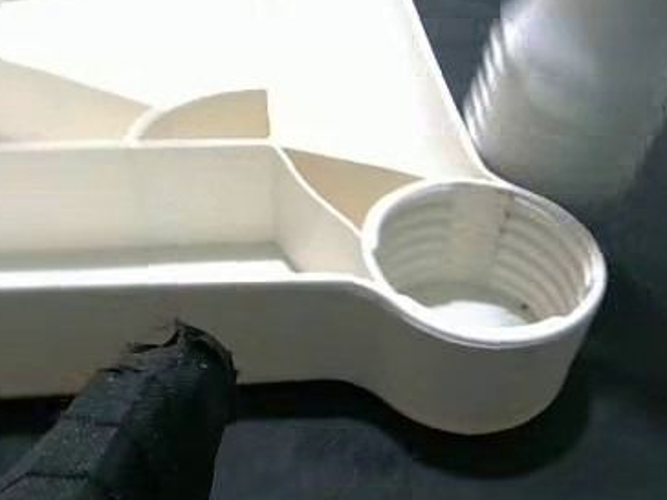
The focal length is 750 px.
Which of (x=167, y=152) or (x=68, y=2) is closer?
(x=167, y=152)

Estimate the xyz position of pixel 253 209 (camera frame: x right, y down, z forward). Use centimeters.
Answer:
(-2.2, -1.1, 21.6)

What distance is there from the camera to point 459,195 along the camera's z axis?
0.204 meters

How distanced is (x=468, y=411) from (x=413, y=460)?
0.018 metres

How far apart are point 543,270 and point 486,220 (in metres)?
0.021

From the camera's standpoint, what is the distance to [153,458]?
75 mm

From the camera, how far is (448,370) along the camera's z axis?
16.9cm

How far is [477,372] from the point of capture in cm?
16.7

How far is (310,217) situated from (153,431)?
12.6 centimetres

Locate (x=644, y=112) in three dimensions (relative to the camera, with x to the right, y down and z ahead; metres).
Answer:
(0.089, -0.040, 0.207)

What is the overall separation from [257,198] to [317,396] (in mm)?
60

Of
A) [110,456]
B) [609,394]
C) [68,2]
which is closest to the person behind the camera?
[110,456]

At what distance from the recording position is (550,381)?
0.177 m

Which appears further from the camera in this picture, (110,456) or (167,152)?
(167,152)

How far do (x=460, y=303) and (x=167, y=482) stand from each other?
0.143 meters

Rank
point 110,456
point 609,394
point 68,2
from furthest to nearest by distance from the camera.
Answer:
point 68,2
point 609,394
point 110,456

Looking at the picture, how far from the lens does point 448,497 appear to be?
16.9cm

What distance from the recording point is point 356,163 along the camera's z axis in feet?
0.694

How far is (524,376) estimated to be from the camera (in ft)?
0.558

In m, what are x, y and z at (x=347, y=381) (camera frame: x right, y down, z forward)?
(0.003, 0.034, 0.191)

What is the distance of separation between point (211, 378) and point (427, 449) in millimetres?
98

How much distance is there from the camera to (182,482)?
0.272 feet
